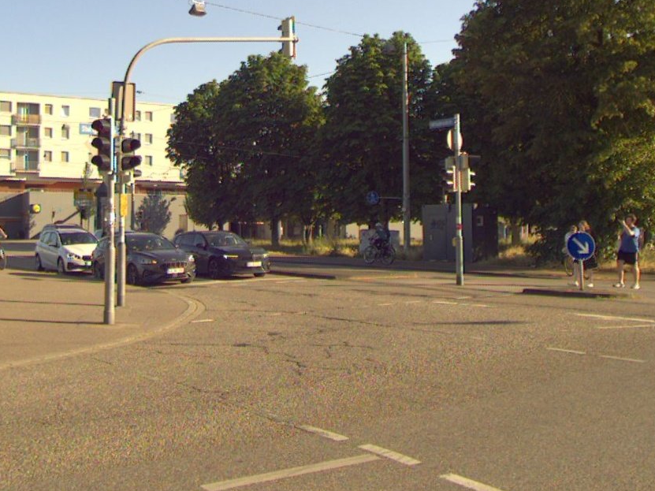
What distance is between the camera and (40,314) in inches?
488

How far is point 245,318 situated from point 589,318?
5.21 metres

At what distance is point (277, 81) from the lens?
174 feet

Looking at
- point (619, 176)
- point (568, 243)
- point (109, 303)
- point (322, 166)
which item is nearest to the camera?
point (109, 303)

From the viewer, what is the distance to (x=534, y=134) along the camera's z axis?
32.6 meters

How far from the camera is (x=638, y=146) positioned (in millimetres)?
33065

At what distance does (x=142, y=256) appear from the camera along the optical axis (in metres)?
21.0

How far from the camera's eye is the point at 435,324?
11.8 m

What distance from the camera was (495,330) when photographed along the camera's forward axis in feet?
36.2

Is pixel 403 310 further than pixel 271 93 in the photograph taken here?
No

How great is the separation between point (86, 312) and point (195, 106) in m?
48.2

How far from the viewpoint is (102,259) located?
12064mm

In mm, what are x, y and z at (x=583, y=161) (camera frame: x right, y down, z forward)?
(9795, -3207, 31977)

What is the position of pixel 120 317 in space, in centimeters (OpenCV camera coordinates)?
(-338, 114, 1243)

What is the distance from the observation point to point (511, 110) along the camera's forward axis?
39206mm

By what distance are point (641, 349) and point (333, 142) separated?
4218 centimetres

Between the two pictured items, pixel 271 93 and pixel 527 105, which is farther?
pixel 271 93

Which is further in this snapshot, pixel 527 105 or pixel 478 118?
pixel 478 118

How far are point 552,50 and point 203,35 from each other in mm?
22842

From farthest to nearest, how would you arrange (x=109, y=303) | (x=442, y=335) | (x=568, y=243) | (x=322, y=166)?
(x=322, y=166), (x=568, y=243), (x=109, y=303), (x=442, y=335)

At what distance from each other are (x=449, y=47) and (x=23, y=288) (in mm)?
23182

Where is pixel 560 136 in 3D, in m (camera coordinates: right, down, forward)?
(9.15, -4.23, 32.63)

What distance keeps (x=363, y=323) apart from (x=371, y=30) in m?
42.3
